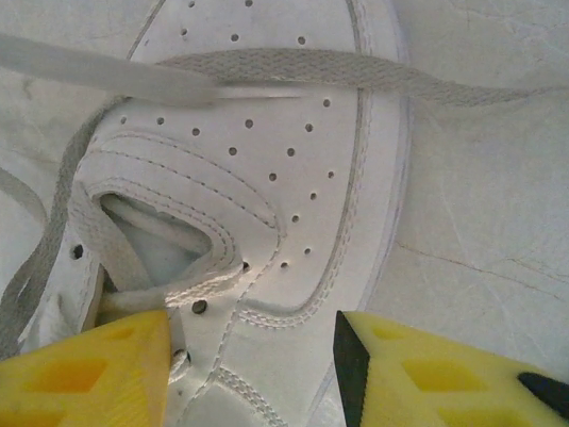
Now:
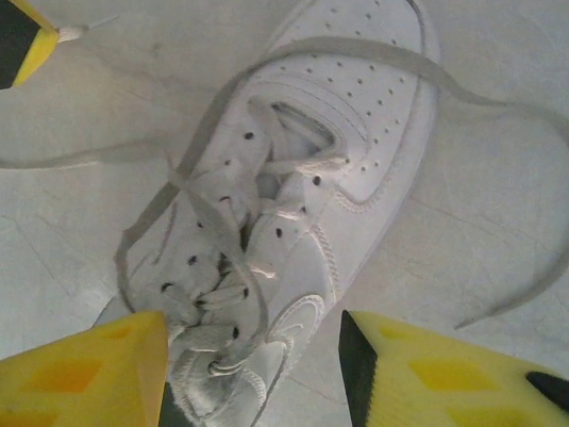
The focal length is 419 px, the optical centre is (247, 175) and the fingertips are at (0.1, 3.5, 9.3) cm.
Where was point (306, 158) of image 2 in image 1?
[169, 283]
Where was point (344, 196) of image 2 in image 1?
[260, 312]
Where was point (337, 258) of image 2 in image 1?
[273, 399]
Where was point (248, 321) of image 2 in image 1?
out of view
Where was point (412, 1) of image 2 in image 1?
out of view
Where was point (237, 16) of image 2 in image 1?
[116, 22]
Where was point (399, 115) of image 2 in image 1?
[333, 163]
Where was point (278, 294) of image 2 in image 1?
out of view
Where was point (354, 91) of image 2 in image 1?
[240, 142]
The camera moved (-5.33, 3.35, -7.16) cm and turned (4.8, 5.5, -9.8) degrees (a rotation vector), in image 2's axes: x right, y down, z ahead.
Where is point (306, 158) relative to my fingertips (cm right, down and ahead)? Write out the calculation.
Match in image 1: (169, 283)
Lens distortion: small
Without the rotation = (169, 283) rotated by (-4.8, -5.5, 9.8) degrees = (103, 305)
Shift in x = 103 - 306 = -203 px
Pixels from centre = 103 - 247 = -144 px
Depth = (focal length · move right - pixels from centre · move ahead) / shift = (419 · (-5.33) - (-144) · (-7.16)) / (-203) = (-2233.27 - 1031.04) / (-203) = -3264.31 / (-203) = 16.1 cm
Right of the camera = (x - centre x) · depth / focal length = (306 - 247) · 16.1 / 419 = 2.3 cm
Down from the camera = (y - centre y) · depth / focal length = (158 - 175) · 16.1 / 419 = -0.7 cm
Offset = (right, down, depth) - fingertips = (2.3, -0.7, 16.1) - (0.1, 3.5, 9.3) = (2.2, -4.2, 6.8) cm
Between the fingers? no
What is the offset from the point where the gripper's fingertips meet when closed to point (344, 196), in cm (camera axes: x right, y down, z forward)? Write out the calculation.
Match in image 1: (260, 312)
Lens distortion: small
Without the rotation = (260, 312) rotated by (-4.8, -5.5, 9.8) degrees = (192, 349)
Shift in y = 349 - 196 = 153 px
Pixels from centre = 349 - 175 = 174 px
Depth = (focal length · move down - pixels from centre · move ahead) / shift = (419 · 3.35 - 174 · (-7.16)) / 153 = (1403.65 - (-1245.84)) / 153 = 2649.49 / 153 = 17.3 cm
Right of the camera = (x - centre x) · depth / focal length = (344 - 247) · 17.3 / 419 = 4.0 cm
Down from the camera = (y - centre y) · depth / focal length = (196 - 175) · 17.3 / 419 = 0.9 cm
Offset = (right, down, depth) - fingertips = (4.0, 0.9, 17.3) - (0.1, 3.5, 9.3) = (3.9, -2.6, 8.0) cm
Between the fingers? no
